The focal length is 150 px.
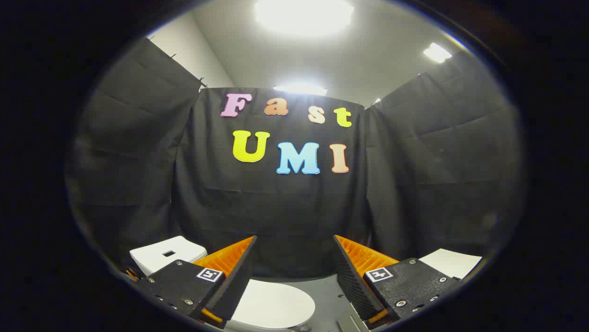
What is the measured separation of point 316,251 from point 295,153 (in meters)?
0.960

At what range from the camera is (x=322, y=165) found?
4.169 ft

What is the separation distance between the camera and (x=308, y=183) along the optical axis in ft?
3.997

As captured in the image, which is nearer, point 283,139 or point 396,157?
point 396,157

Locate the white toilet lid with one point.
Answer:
(272, 303)

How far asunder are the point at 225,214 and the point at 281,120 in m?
1.060

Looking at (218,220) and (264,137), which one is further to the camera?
(264,137)

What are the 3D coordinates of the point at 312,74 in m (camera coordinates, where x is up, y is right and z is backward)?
(2.043, 0.322, -2.473)

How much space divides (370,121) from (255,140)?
44.53 inches

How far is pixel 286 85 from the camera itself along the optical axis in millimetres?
2897

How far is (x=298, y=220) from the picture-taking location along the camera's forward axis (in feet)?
3.699

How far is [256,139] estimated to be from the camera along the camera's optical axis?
1292 mm

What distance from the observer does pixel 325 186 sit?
4.012 feet

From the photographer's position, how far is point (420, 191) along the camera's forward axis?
2.274ft

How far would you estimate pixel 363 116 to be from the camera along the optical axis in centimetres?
148.9

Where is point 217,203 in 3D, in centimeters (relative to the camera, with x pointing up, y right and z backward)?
(-33.3, -61.5, -108.2)

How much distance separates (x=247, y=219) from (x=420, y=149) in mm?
1380
